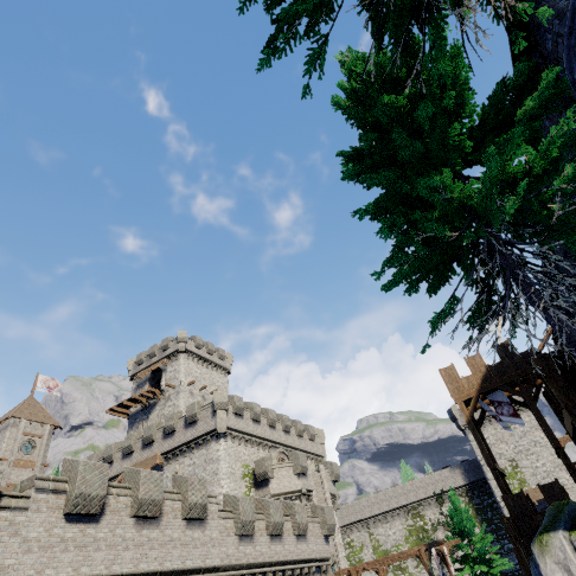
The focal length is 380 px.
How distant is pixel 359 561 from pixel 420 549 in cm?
3384

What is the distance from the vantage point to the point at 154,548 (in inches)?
695

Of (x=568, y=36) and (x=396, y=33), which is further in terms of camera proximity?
(x=396, y=33)

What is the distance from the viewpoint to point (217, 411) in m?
38.0

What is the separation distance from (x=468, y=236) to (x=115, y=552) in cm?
1799

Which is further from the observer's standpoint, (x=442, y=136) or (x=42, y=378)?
(x=42, y=378)

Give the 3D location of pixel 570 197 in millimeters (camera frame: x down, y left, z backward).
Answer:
(-2474, -7646, -9740)

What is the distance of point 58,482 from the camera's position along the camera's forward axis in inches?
617

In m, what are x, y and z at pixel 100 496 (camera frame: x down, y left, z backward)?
(8.29, 7.50, -16.18)

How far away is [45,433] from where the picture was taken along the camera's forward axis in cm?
5641

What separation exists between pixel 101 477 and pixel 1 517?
343 centimetres

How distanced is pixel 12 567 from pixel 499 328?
16.6 meters

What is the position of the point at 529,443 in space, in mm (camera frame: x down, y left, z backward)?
(20185, -31681, -49311)

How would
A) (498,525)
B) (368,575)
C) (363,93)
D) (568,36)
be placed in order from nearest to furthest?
(568,36) → (363,93) → (498,525) → (368,575)

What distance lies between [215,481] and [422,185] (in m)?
35.6

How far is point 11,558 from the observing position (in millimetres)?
13428

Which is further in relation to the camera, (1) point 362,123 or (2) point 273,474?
(2) point 273,474

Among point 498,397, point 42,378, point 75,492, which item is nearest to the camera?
point 75,492

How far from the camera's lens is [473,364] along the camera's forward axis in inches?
1002

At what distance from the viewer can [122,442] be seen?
44.8 metres

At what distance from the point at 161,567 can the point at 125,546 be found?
6.98 ft

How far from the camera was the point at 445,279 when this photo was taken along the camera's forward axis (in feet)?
30.3

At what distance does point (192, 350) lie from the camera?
56.1 meters
